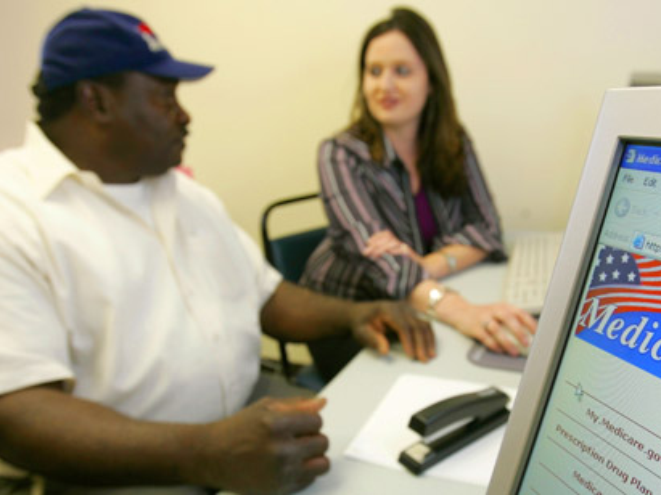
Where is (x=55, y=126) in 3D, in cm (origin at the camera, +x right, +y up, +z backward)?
(-49, 22, -92)

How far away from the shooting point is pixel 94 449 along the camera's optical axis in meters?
0.65

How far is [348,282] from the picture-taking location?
121 centimetres

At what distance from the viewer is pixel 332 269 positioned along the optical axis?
1250 millimetres

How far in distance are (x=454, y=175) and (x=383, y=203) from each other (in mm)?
257

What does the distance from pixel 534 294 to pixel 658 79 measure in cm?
64

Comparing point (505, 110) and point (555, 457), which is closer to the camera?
point (555, 457)

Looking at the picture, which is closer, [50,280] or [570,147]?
[50,280]

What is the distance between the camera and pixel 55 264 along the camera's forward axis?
0.78 meters

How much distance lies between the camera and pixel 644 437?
24cm

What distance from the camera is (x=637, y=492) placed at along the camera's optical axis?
25 centimetres

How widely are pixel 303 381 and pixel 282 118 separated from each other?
1133mm

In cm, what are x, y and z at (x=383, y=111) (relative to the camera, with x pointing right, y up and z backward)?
(15, 38, -131)

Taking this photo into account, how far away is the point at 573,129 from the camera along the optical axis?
56.7 inches

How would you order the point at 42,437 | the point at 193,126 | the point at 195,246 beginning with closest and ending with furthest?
the point at 42,437 → the point at 195,246 → the point at 193,126

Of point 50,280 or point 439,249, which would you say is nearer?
point 50,280

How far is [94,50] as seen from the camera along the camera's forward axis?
841 mm

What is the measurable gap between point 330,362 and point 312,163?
3.30ft

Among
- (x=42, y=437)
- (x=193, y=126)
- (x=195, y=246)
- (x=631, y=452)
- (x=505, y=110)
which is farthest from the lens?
(x=193, y=126)

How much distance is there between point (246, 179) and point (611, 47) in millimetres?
1449

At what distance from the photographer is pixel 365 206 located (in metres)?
1.20

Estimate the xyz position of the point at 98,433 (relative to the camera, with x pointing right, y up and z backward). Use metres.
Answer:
(-0.30, -0.24, -0.66)

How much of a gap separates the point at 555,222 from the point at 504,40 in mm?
636
